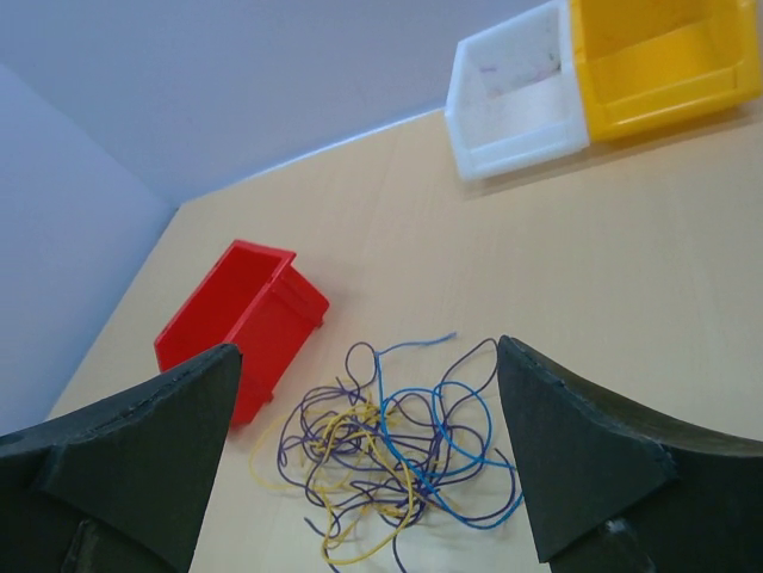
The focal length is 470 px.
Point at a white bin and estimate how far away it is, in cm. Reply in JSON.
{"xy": [515, 116], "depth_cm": 52.0}
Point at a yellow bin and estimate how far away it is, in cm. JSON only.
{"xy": [658, 62], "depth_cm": 45.5}
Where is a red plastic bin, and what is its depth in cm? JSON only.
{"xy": [253, 303], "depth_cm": 42.8}
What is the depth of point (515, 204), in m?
0.445
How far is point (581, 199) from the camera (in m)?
0.407
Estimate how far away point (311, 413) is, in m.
0.421
